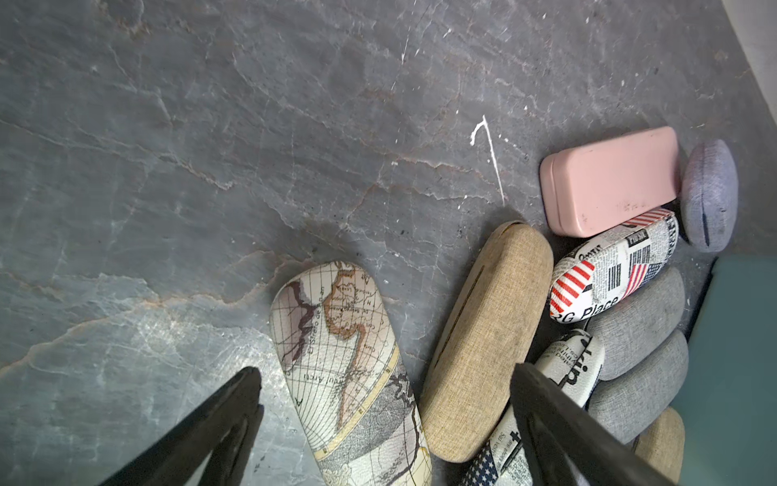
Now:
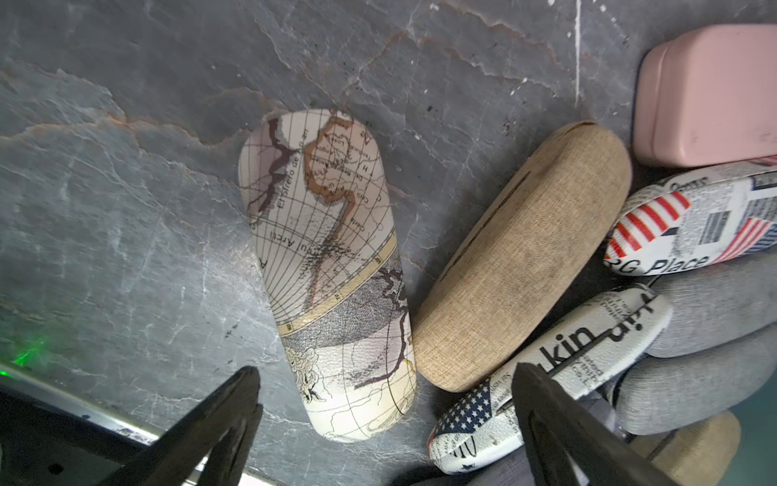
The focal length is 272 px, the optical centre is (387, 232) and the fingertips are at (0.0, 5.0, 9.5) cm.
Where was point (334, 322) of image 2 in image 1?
[360, 434]
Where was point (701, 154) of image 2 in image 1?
[591, 228]
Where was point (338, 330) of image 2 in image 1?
[365, 439]
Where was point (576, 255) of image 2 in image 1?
[530, 322]
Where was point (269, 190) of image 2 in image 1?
[300, 342]
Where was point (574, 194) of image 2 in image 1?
[518, 280]
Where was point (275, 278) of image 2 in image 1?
[310, 411]
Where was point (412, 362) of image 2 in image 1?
[426, 447]
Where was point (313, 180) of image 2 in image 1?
[333, 324]
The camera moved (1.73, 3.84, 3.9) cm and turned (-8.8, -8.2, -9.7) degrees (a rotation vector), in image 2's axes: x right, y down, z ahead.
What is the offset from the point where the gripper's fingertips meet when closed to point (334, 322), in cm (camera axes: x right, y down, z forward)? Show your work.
Match in image 1: (360, 434)
Lens distortion: small, but non-square pixels can throw off triangulation
Depth by eye: about 12.6 cm
Right of the camera: about -2.5 cm
Down from the camera: about 3.9 cm
Offset = (right, down, depth) - fingertips = (-2.5, 3.9, 12.6) - (0.0, 5.0, 9.5) = (-2.5, -1.1, 3.1) cm
Is that point where the fingertips would close? no
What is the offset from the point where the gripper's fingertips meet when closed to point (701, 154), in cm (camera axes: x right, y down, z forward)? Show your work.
Match in image 1: (591, 228)
Lens distortion: small
Corrected for the turn = (591, 228) rotated by (8.8, 8.2, 9.7) degrees = (662, 226)
Parallax in y = 226 - 154 = 72 px
Pixels from centre = 226 - 232 = -6 px
Depth = (focal length * move down - pixels from centre * move ahead) / parallax = (272 * 3.84 - (-6) * 3.9) / 72 = (1044.48 - (-23.4)) / 72 = 1067.88 / 72 = 14.8 cm
Right of the camera: about 17.2 cm
Down from the camera: about -4.0 cm
Offset = (right, down, depth) - fingertips = (17.2, -4.0, 14.8) - (0.0, 5.0, 9.5) = (17.2, -9.0, 5.3) cm
Is that point where the fingertips would close? no
